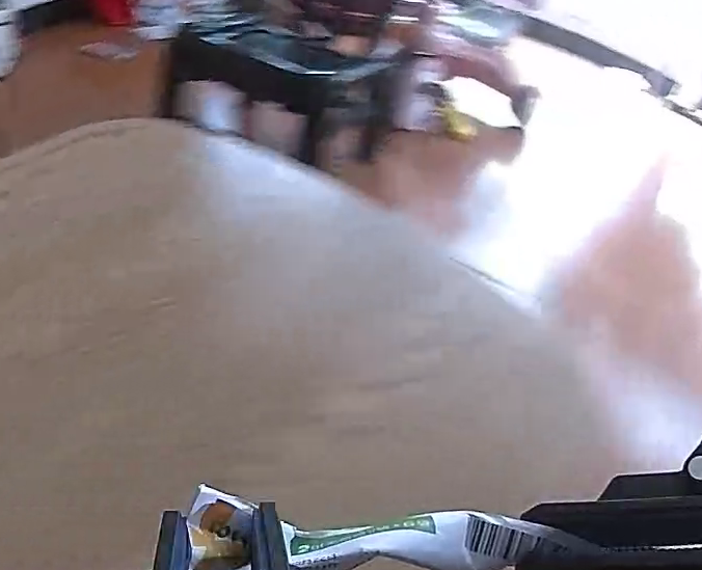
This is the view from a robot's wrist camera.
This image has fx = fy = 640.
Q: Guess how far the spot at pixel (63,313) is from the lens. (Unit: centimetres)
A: About 36.6 centimetres
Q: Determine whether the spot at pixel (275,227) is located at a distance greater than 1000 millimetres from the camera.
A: No
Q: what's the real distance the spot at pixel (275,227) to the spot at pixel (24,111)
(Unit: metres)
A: About 1.313 metres
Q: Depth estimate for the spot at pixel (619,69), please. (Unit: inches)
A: About 120.3 inches
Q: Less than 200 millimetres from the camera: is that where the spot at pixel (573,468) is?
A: No
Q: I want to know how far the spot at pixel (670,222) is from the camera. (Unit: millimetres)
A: About 1828 millimetres
